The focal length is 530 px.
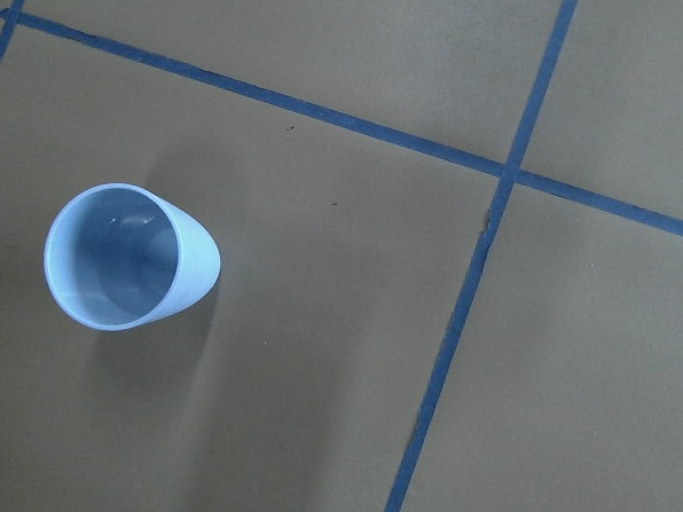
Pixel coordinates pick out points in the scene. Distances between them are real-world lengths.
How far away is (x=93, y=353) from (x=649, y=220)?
40.5 cm

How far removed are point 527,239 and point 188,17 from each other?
0.980 feet

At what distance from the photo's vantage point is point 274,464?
0.375 metres

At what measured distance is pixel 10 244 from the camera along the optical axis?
39.9 cm

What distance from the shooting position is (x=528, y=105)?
373 mm

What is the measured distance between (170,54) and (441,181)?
22.5 cm

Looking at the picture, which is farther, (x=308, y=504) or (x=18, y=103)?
(x=18, y=103)

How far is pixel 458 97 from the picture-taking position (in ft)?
1.239

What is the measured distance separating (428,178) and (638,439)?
0.226 meters

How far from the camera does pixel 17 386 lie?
1.287 feet

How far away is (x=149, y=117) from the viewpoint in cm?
39.5

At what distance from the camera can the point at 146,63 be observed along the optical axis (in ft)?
1.307

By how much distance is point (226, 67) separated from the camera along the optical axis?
39.3 cm

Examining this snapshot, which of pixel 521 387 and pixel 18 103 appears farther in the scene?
pixel 18 103

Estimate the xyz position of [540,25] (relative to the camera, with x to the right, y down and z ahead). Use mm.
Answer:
(141, -164, 375)

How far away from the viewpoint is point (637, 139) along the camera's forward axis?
366mm

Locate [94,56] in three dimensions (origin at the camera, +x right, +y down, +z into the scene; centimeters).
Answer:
(-18.9, -15.3, 40.2)

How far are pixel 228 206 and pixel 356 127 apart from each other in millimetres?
110

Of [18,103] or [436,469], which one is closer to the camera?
[436,469]

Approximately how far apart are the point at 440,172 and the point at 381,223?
0.183 ft

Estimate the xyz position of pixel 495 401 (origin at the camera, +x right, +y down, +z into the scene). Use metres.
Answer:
(0.106, 0.100, 0.365)
